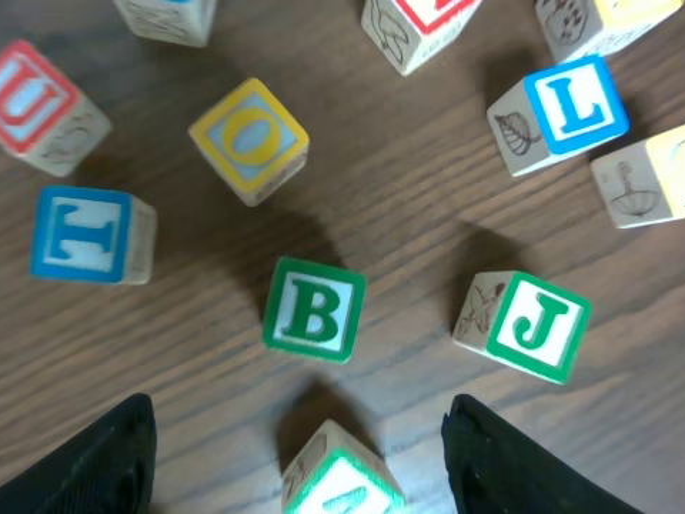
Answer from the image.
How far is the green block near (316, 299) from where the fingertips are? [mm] 61 millimeters
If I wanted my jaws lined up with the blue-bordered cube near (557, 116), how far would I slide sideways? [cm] right 9.2 centimeters
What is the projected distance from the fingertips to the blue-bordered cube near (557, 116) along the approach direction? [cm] 9.5 centimeters
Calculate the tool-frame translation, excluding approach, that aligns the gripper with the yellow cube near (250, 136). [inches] left 0.6 inches; up 1.6 inches
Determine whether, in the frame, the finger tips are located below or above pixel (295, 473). above
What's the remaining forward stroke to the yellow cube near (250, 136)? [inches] 3.4 inches
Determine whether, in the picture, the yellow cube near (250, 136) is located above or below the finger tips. above
